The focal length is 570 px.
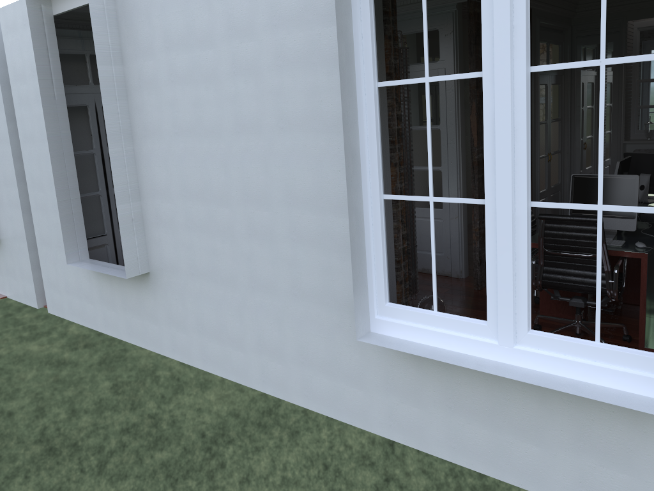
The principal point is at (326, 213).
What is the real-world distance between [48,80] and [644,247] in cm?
483

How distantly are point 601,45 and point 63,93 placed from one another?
14.0 feet

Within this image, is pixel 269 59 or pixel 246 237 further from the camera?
pixel 246 237

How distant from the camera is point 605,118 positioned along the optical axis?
8.83 meters

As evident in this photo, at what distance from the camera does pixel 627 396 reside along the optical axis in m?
2.18

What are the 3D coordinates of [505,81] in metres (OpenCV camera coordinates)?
(0.72, -0.54, 2.30)

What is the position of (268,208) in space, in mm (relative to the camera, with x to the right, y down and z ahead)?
(-362, -32, 3504)

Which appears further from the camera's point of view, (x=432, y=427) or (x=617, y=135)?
(x=617, y=135)

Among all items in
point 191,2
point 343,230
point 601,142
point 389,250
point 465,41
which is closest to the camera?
point 601,142

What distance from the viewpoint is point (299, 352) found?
11.7 ft

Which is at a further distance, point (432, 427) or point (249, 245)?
point (249, 245)

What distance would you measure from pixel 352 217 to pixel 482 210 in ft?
9.98

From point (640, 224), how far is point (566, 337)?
2905 millimetres

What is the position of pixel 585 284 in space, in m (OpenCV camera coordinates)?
(1.84, 0.50, 4.02)

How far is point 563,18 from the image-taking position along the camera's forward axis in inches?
276

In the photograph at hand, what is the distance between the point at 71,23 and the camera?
5.77 m

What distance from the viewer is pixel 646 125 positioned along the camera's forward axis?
706 centimetres

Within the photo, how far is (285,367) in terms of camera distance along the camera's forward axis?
3675mm

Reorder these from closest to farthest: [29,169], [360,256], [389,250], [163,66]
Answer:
1. [360,256]
2. [163,66]
3. [389,250]
4. [29,169]

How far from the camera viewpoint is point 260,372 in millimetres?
3847

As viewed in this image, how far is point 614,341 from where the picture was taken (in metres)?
4.24

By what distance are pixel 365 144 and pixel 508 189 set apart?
2.46 feet

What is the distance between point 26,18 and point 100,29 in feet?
4.84
